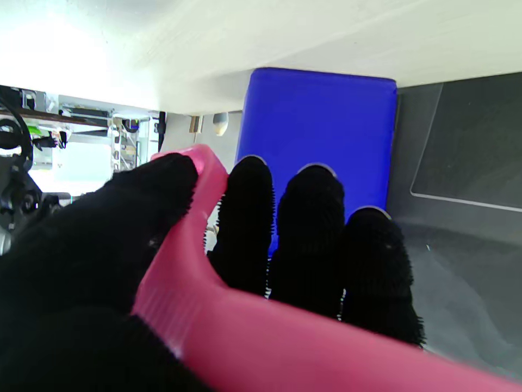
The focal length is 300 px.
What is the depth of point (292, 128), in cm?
38.3
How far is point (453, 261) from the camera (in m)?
0.40
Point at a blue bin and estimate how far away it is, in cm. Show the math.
Pixel: (318, 115)
Edges: (240, 134), (390, 151)
Apparent span = √((390 − 240)² + (151 − 134)²) = 151 px
Physical span ≈ 19.6 cm
Distance = focal length × physical span ÷ apparent span = 300 × 19.6 ÷ 151 = 38.9 cm
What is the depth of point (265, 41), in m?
0.30
